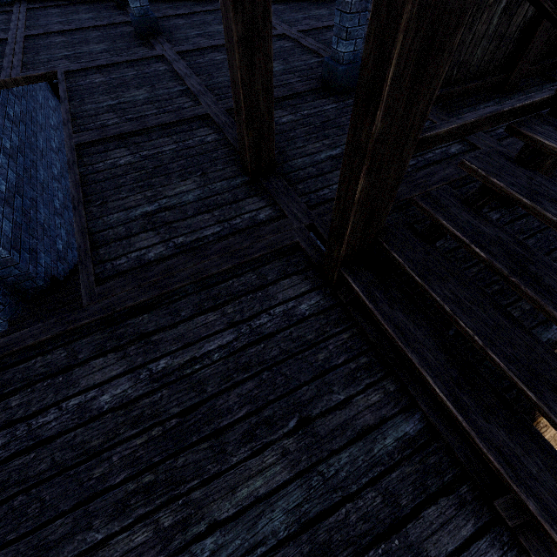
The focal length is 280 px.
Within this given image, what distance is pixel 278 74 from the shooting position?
210 inches

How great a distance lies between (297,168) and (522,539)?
3666 millimetres

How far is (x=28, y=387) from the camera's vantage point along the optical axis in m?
2.04

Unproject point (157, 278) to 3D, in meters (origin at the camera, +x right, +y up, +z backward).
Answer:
(-1.11, 0.00, -2.56)

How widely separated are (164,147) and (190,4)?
8.07 meters

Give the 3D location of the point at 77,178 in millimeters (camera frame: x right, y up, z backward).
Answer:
(-2491, 1232, -3443)

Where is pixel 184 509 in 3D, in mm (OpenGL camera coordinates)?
(-549, -1356, -1634)

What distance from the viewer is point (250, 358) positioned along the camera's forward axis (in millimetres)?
2148

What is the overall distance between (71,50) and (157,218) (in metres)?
6.44

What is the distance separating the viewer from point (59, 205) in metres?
6.83

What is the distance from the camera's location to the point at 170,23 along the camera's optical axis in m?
7.37

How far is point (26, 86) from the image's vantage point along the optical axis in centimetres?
806

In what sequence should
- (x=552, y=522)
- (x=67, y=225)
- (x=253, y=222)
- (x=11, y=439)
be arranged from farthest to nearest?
(x=67, y=225) > (x=253, y=222) > (x=11, y=439) > (x=552, y=522)

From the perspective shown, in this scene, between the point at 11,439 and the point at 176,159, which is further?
the point at 176,159

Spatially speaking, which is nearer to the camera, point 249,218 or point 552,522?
point 552,522

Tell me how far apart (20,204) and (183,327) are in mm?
5092

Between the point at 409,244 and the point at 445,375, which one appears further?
the point at 409,244

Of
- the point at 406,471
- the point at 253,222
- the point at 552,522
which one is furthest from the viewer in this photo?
the point at 253,222

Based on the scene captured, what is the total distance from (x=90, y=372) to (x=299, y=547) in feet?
5.94

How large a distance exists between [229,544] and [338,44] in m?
6.07

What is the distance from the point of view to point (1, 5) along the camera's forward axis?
8742 millimetres

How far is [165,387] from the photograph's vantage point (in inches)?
79.9

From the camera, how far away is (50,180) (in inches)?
273
